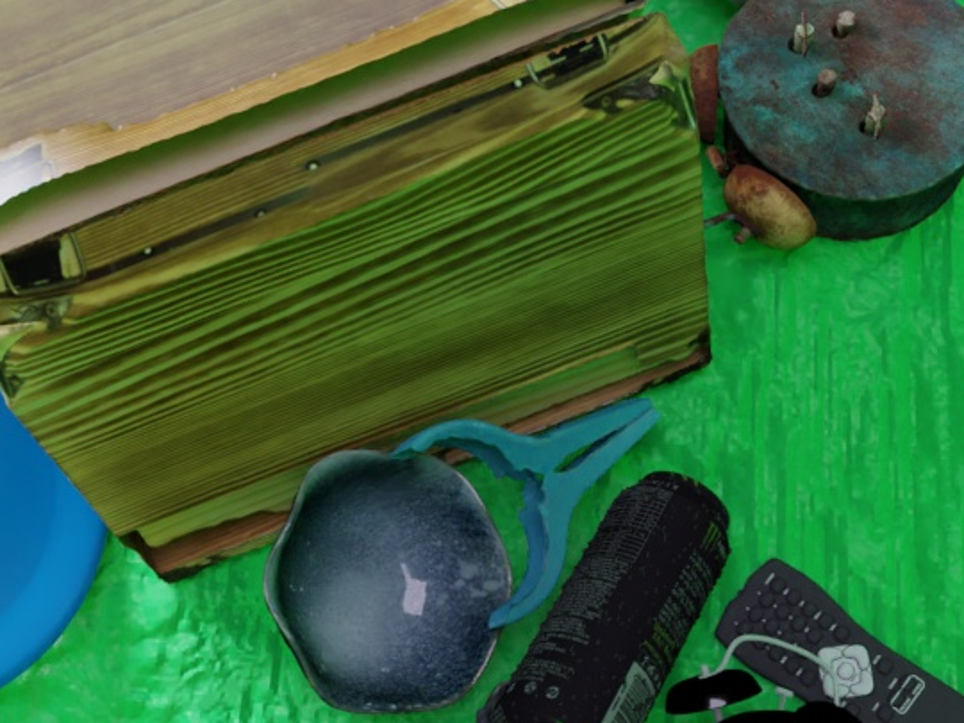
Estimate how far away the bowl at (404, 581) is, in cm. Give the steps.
Edges: (387, 452), (387, 713)
Actual size: about 11.0 cm
Size in the image = 713 - 452 = 261 px
Focal length: about 1640 px
Depth = focal length * actual size / size in the image = 1640 * 11.0 / 261 = 69.1 cm
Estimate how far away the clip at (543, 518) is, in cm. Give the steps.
Edges: (647, 400), (491, 627)
Actual size: about 11.5 cm
Size in the image = sqrt((647 - 491)^2 + (627 - 400)^2) = 275 px
Depth = focal length * actual size / size in the image = 1640 * 11.5 / 275 = 68.6 cm
